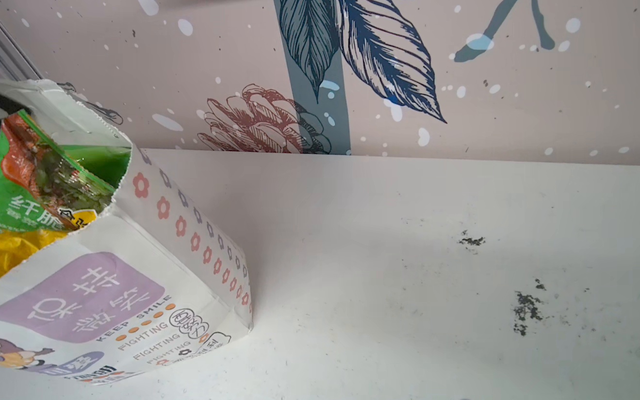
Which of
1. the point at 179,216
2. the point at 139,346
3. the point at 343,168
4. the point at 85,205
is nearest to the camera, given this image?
the point at 85,205

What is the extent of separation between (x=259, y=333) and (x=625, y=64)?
19.75 inches

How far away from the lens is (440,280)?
0.394 m

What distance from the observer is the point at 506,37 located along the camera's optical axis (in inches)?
16.58

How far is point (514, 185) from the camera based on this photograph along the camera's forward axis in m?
0.469

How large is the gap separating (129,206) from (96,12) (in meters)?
0.487

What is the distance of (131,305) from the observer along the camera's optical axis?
0.841 feet

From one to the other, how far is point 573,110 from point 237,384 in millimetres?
517

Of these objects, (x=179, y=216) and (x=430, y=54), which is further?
(x=430, y=54)

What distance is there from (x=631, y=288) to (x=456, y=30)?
32.2cm

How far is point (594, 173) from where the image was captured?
1.515ft

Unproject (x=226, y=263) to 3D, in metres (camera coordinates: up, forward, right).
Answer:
(-0.063, 0.334, -0.099)

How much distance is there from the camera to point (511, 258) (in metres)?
0.399

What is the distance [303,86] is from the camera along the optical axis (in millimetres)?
524

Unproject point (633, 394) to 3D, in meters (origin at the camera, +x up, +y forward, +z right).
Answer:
(-0.160, 0.299, 0.272)

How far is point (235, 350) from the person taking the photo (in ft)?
1.207

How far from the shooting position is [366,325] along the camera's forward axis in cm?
36.8

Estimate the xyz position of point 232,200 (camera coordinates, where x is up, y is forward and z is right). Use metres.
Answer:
(-0.002, 0.538, -0.148)

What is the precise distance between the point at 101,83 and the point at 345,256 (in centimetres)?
56.6

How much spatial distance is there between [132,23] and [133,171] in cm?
42.9

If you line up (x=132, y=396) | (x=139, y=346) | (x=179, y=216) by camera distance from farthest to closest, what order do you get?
(x=132, y=396)
(x=139, y=346)
(x=179, y=216)

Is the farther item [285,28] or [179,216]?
[285,28]

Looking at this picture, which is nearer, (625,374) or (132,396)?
(625,374)
